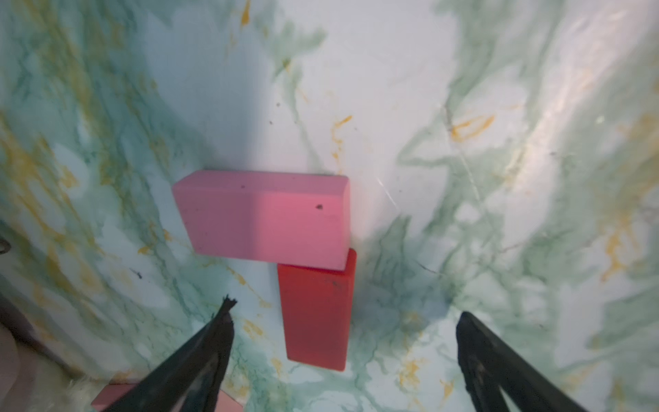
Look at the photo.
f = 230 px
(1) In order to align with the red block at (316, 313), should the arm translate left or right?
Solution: Left.
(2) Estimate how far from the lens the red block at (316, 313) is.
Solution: 3.8 inches.
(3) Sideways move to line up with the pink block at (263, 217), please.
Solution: Left: 1.0 inches.
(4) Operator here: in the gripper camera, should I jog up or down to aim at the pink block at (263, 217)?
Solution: Up.
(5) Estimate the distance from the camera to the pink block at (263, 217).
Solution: 3.1 inches.
